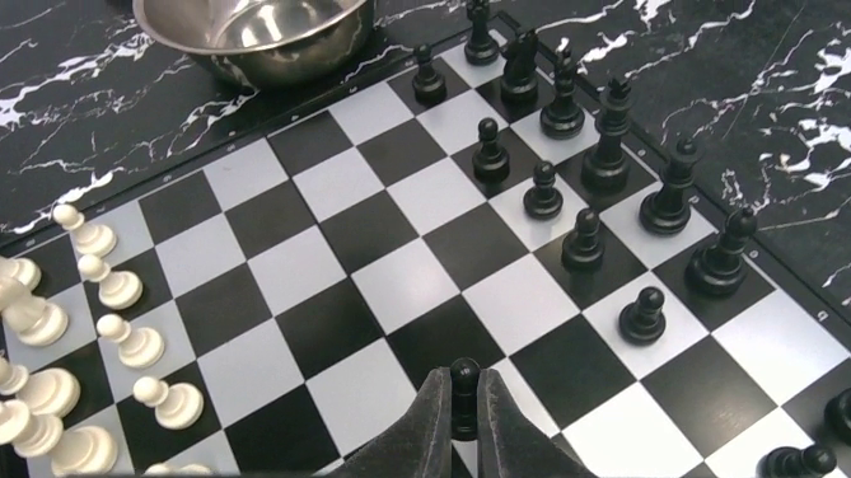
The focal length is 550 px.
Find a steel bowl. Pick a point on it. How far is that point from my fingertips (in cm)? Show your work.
Where the fingertips would meet: at (465, 384), depth ~ 14.9 cm
Steel bowl: at (210, 26), depth ~ 32.1 cm
Forward = object depth - fingertip depth = 32.1 - 14.9 = 17.2 cm
Right of the fingertips ~ -15.2 cm
Down from the fingertips ~ -18.8 cm
Distance = sqrt(forward**2 + right**2 + down**2) = sqrt(17.2**2 + (-15.2)**2 + (-18.8)**2) = 29.7 cm
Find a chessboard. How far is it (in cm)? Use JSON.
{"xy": [341, 266], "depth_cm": 21.7}
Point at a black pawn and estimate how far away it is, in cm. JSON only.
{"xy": [640, 314], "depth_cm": 18.0}
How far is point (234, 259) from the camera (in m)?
0.23
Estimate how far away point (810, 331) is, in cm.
18.6
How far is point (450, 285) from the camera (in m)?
0.21
